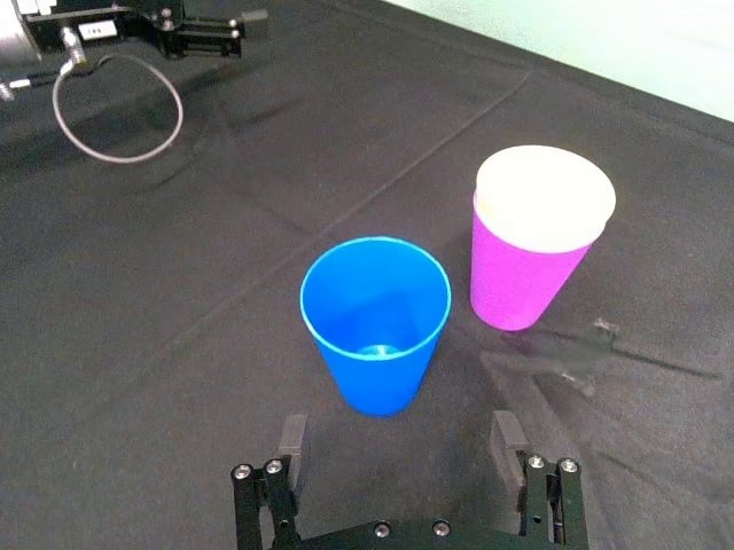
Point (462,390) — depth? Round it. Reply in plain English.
Along the camera's viewing axis, point (462,390) is 25cm out.

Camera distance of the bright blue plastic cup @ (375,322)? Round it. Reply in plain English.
Judging by eye, the bright blue plastic cup @ (375,322) is 25cm from the camera.

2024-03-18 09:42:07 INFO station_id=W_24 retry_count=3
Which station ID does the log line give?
W_24

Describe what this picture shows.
A robot gripper is positioned over a black cloth-covered surface with a blue cup and a white-topped purple cup on it, and another mechanical device with a looped cable sits at the upper left.

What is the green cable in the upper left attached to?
The cable is grey, not green; it's attached to the black and silver device.

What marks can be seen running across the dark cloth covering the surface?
Creases and wrinkles

